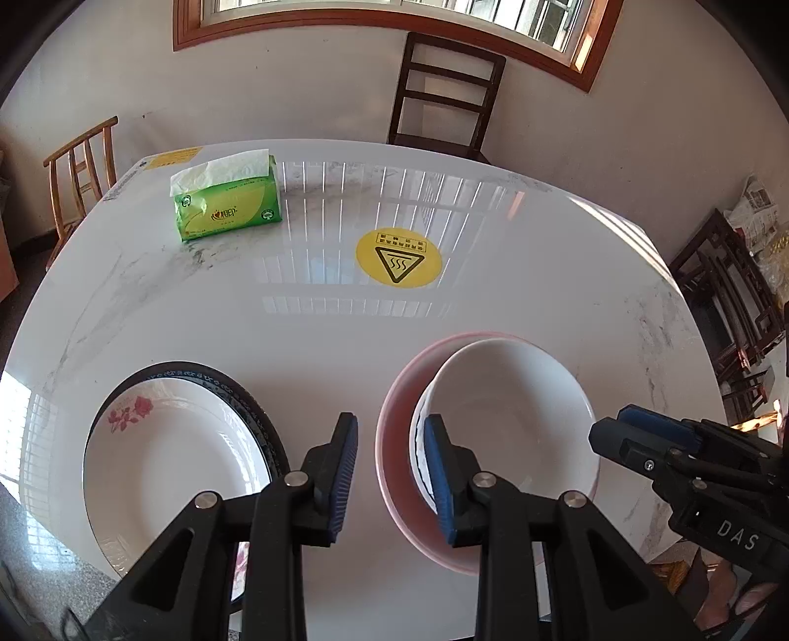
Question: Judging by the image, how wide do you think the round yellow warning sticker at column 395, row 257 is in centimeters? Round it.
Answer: 10 centimetres

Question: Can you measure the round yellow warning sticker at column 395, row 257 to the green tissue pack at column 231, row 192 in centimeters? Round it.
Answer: 21 centimetres

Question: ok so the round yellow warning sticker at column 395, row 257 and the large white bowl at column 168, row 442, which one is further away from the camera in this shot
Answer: the round yellow warning sticker

